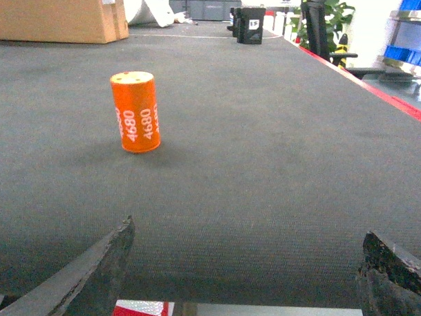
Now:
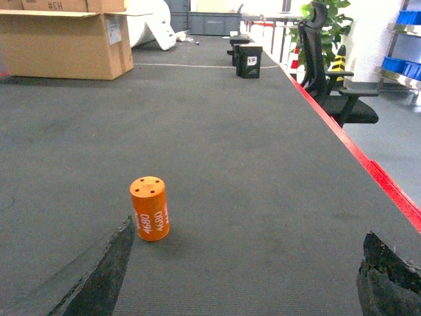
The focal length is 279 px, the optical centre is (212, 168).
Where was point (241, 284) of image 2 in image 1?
[250, 188]
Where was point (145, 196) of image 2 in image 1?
[129, 83]
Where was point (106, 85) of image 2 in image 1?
[98, 47]
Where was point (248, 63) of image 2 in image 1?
[250, 27]
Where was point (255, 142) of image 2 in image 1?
[260, 83]
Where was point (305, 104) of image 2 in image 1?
[313, 60]
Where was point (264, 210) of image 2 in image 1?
[274, 130]
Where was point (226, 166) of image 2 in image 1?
[228, 99]
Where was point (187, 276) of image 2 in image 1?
[181, 182]
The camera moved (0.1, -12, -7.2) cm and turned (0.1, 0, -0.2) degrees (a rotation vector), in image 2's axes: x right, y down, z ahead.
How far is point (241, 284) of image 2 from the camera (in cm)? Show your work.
Same point in image 1: (250, 188)
Lens distortion: small
Without the rotation = (250, 188) rotated by (-0.1, 0, 0.2) degrees = (250, 189)
Parallax in y = 189 - 284 = -95 px
Pixels from centre = 189 - 168 = 21 px
Depth = (focal length * move down - pixels from centre * move ahead) / parallax = (279 * (-12) - 21 * (-7.2)) / (-95) = (-3348 - (-151.2)) / (-95) = -3196.8 / (-95) = 33.7 cm
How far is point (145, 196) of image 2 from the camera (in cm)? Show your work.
Same point in image 1: (129, 83)
Lens distortion: small
Without the rotation = (129, 83) rotated by (-0.1, 0, 0.2) degrees = (129, 83)
Parallax in y = 83 - 196 = -113 px
Pixels from centre = 83 - 168 = -85 px
Depth = (focal length * move down - pixels from centre * move ahead) / parallax = (279 * (-12) - (-85) * (-7.2)) / (-113) = (-3348 - 612) / (-113) = -3960 / (-113) = 35.0 cm
